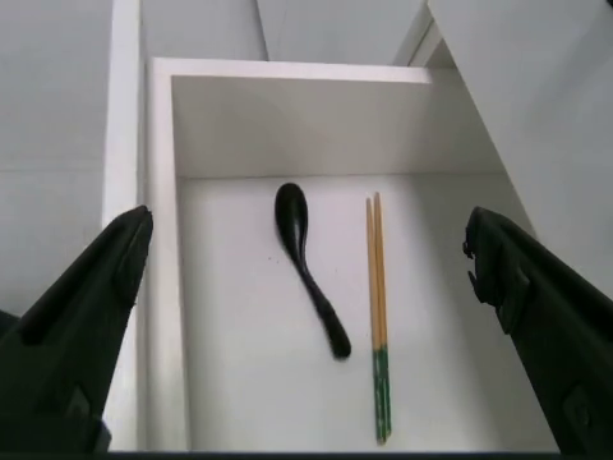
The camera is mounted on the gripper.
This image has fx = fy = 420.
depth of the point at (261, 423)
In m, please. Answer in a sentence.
The camera sees the point at (261, 423) at a depth of 0.328 m.

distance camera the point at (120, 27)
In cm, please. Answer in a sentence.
Seen from the camera, the point at (120, 27) lies at a depth of 25.5 cm.

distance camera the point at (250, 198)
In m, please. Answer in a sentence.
The point at (250, 198) sits 0.421 m from the camera.

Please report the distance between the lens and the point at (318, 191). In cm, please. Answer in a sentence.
Relative to the camera, the point at (318, 191) sits at a depth of 43.7 cm.

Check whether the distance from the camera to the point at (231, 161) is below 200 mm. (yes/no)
no

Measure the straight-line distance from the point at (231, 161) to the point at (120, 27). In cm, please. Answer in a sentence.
As the crow flies, the point at (231, 161) to the point at (120, 27) is 17.0 cm.

